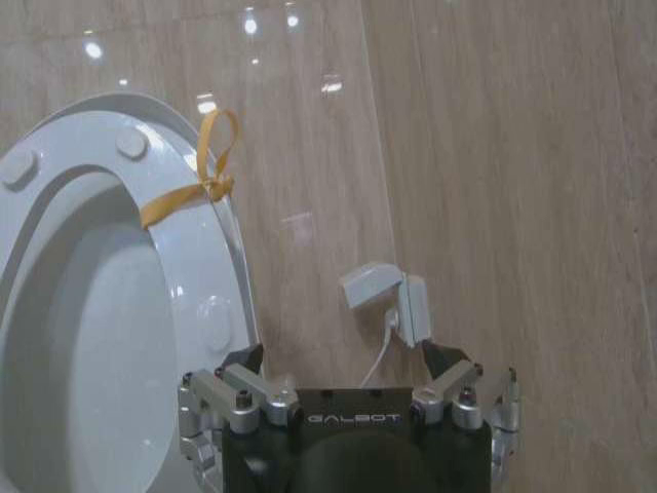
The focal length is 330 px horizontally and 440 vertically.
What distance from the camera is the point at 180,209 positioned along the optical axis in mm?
383

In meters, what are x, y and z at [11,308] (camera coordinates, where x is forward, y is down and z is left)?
(0.376, 0.050, 0.367)

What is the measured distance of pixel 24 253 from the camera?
0.38 meters

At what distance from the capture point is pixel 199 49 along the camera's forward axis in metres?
0.71

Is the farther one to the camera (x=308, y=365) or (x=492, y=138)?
(x=308, y=365)

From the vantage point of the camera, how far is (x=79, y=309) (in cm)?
43.6

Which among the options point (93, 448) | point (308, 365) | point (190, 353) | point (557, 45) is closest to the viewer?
point (557, 45)

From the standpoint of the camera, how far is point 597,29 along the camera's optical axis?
0.817 feet

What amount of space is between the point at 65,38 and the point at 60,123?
1.341ft

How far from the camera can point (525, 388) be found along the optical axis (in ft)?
1.27

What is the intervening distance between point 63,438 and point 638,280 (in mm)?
609

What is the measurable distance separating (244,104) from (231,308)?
45.2 centimetres

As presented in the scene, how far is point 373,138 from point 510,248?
0.40m

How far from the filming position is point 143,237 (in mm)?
454

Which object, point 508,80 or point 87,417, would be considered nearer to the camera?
point 508,80

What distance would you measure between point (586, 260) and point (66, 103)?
2.923 ft

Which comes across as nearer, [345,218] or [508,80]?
[508,80]

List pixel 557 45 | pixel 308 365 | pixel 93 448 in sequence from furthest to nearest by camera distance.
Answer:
pixel 308 365, pixel 93 448, pixel 557 45

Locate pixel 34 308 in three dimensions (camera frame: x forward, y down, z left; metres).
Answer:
(0.400, 0.053, 0.362)

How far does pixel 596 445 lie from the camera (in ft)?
0.97

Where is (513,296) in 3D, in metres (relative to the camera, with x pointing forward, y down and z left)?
(0.388, 0.040, -0.216)

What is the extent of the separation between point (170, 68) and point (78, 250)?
0.39 meters

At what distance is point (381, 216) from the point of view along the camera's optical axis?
70.7 cm
